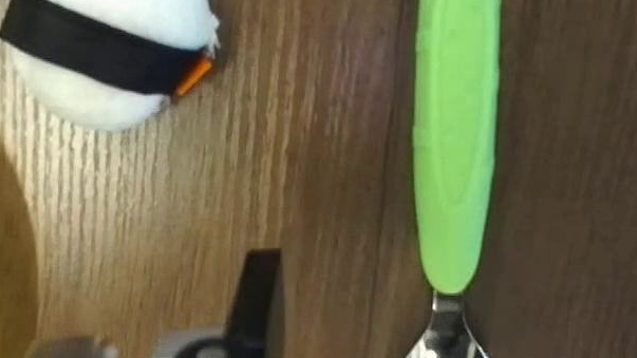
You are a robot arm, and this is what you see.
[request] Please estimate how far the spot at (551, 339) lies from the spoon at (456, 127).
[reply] 73 millimetres
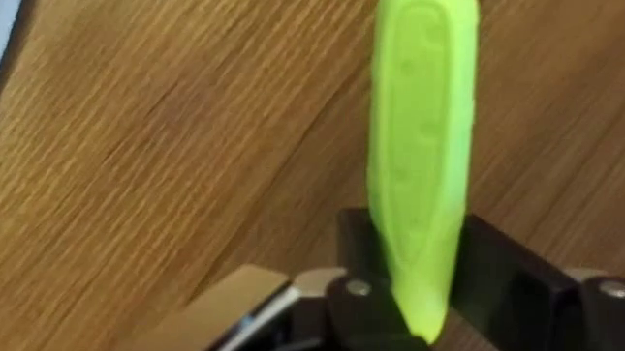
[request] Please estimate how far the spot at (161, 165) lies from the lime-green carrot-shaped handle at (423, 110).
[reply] 134 millimetres
